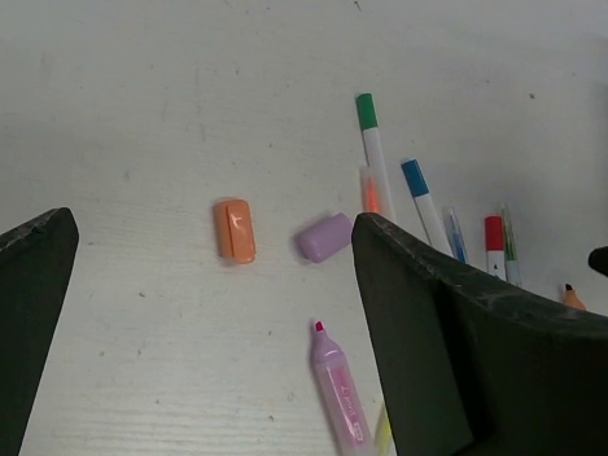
### Would a ruler show the object at pixel 235,231 as wider than 0.5 in? Write 1 for yes and 0 for no.
1

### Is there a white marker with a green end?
Yes, a white marker with a green end lies on the surface.

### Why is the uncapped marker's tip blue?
The tip of the uncapped marker at the bottom is actually pinkish-red, not blue.

### Compute the real length of the object at pixel 235,231. I need it in inches.
roughly 1.8 in

### Need depth of the object at pixel 235,231 from the camera. I need it in inches.
roughly 13.9 in

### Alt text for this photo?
Dark gripper fingers reach over a pale surface scattered with pens, markers and caps.

